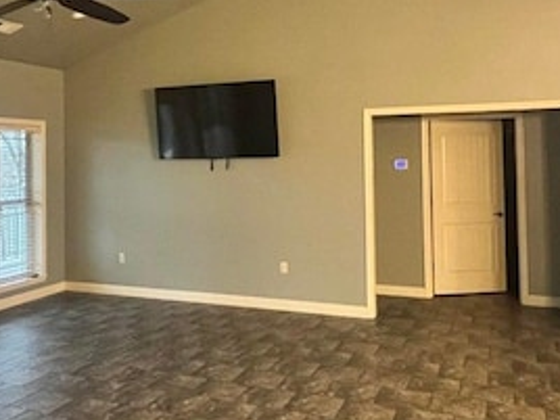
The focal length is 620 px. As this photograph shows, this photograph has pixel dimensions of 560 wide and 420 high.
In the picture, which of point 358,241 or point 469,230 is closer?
point 358,241

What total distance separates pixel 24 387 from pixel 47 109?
371cm

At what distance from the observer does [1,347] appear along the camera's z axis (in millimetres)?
5160

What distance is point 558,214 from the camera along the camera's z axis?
7033 millimetres

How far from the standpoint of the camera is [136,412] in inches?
157

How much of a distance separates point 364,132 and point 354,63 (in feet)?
2.27

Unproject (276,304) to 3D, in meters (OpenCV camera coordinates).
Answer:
(-0.08, 0.94, 6.63)

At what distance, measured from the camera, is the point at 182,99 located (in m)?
6.49

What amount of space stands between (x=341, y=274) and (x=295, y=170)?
1124 mm

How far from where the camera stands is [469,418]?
4.14m

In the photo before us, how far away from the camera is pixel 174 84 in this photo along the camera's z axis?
667cm

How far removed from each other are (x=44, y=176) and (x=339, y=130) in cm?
346

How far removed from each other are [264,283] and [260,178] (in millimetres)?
1089

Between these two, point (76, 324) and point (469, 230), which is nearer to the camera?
point (76, 324)

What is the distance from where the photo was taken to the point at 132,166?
22.8 ft

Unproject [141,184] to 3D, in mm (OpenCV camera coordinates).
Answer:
(-1609, -299, 6934)

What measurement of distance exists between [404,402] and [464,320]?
2.38 m

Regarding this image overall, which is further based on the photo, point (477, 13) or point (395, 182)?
point (395, 182)

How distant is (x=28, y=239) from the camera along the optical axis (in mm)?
7044

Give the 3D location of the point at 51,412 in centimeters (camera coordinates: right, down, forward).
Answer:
(-146, 127, 393)

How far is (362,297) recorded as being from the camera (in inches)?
252
